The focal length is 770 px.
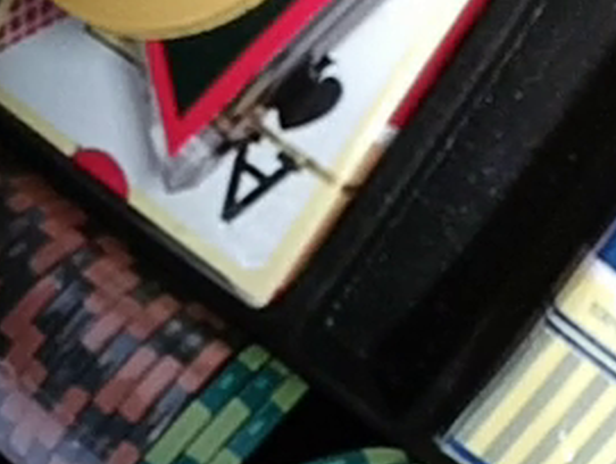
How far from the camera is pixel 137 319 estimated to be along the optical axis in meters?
0.10

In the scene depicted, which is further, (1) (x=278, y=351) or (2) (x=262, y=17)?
(1) (x=278, y=351)

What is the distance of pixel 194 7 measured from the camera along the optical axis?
0.303 feet

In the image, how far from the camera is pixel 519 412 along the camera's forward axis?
0.330ft

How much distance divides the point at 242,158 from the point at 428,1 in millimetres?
34

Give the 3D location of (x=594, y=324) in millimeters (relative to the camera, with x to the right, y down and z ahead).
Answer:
(38, 12, 97)

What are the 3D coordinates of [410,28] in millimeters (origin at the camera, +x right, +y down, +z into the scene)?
(14, -27, 99)

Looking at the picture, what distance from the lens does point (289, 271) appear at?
0.11 m

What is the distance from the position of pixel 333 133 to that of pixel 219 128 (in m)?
0.01

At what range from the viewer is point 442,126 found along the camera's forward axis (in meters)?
0.11

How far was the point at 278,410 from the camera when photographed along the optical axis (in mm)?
103

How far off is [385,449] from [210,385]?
2.8cm

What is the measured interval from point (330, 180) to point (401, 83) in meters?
0.02

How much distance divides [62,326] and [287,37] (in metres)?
0.05

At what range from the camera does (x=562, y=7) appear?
112mm

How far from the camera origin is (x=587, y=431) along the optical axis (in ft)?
0.32

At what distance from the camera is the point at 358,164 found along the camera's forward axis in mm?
103

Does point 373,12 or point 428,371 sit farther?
point 428,371

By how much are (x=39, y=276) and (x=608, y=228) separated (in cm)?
7.8

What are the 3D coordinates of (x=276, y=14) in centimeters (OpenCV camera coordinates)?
(-0.4, -2.7, 9.3)
